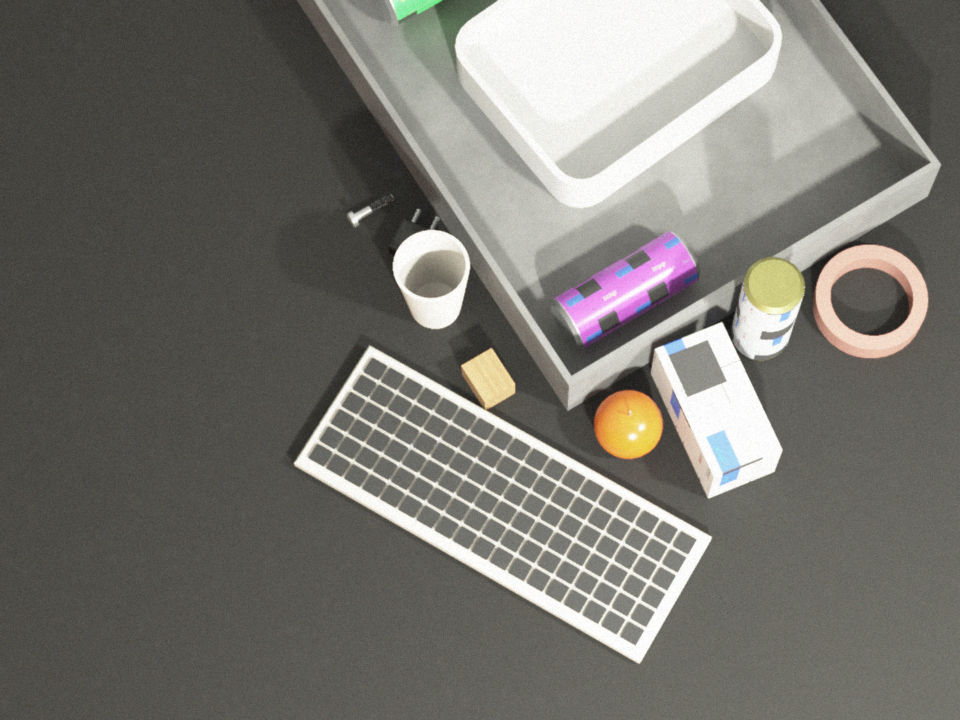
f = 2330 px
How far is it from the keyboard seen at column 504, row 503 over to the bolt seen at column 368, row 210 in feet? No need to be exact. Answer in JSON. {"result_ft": 1}
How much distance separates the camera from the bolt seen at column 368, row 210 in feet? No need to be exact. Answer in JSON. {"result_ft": 7}
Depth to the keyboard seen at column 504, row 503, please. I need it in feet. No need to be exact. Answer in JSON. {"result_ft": 7}
